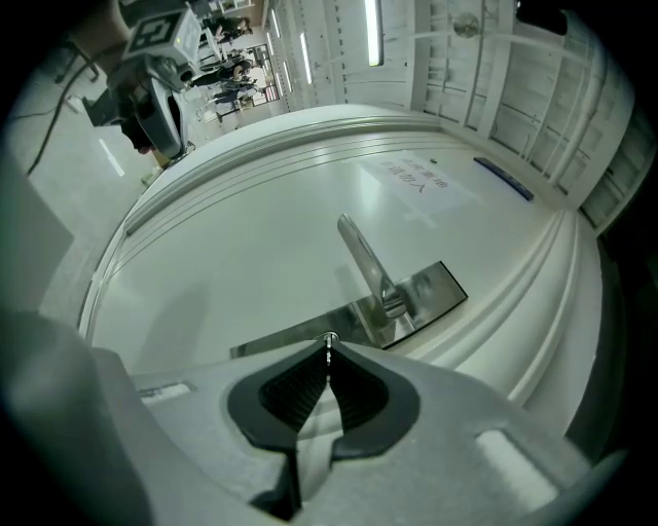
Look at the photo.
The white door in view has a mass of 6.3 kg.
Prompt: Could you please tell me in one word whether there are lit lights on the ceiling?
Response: Yes

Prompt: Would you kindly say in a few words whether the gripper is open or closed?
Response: It looks closed.

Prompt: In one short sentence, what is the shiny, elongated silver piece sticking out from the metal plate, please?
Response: It is a door handle.

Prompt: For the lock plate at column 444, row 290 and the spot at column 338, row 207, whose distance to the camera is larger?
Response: The spot at column 338, row 207

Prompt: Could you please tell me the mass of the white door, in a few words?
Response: 6.3 kg

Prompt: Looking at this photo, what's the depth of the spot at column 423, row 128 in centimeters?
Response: Around 67.7 cm

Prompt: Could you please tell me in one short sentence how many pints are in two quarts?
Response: There are four pints in two quarts.

